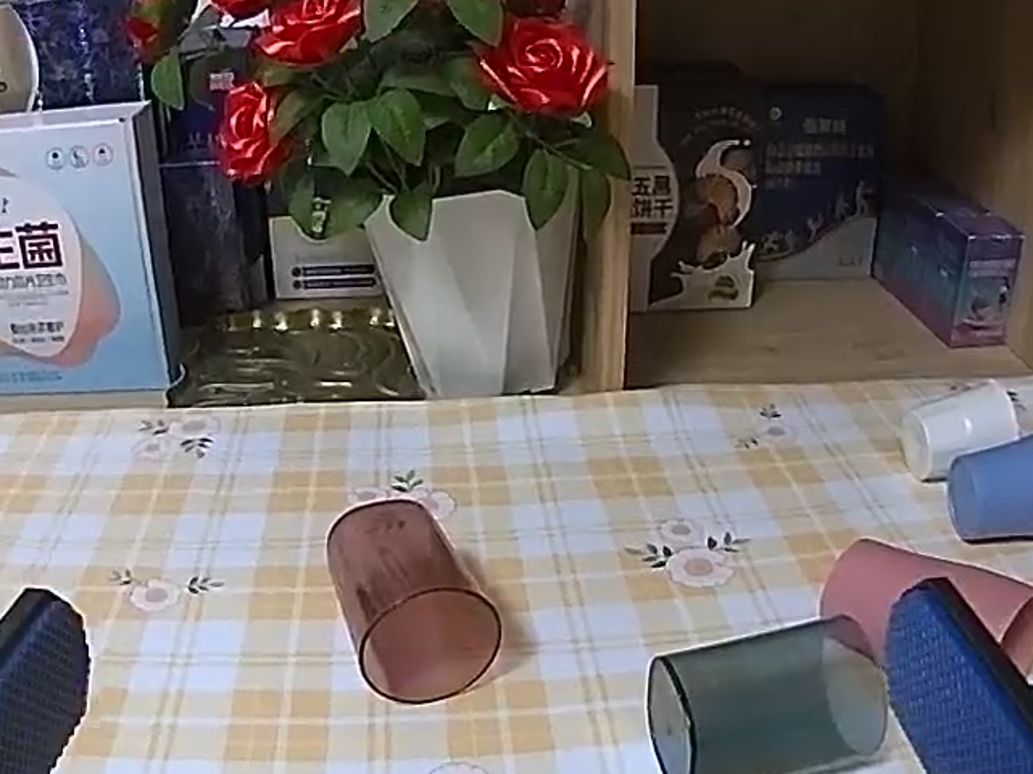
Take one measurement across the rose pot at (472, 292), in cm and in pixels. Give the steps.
True size ~ 13.4 cm
Opposite edges: (390, 300), (568, 288)
Size in pixels = sqrt((568 - 390)**2 + (300 - 288)**2) = 178 px
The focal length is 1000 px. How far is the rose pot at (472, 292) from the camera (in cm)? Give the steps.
Distance from the camera = focal length * true size / size in pixels = 1000 * 13.4 / 178 = 75.3 cm
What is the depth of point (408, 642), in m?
0.44
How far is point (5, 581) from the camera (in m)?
0.53
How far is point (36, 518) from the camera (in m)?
0.59
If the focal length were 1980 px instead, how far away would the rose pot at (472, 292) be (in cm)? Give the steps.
Distance from the camera = focal length * true size / size in pixels = 1980 * 13.4 / 178 = 149.1 cm
